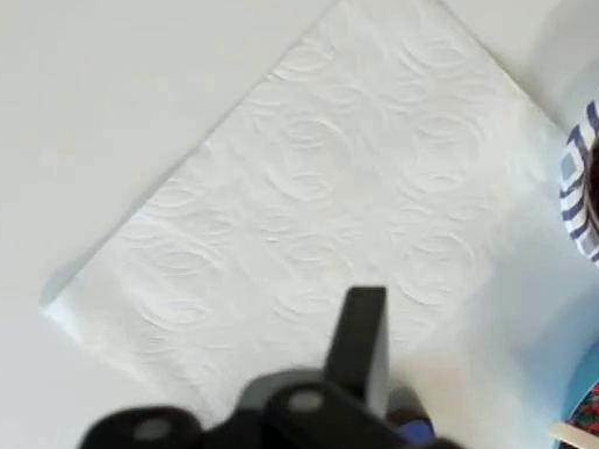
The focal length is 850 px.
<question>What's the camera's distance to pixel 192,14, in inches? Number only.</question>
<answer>17.7</answer>
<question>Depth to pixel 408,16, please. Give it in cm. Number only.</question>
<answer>44.6</answer>
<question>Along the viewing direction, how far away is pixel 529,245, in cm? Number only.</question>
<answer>50.2</answer>
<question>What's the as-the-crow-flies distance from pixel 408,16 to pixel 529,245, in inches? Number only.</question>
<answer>6.2</answer>
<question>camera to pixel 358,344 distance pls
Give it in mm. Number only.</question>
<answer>134</answer>
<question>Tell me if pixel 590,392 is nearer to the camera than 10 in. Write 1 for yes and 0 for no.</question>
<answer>0</answer>
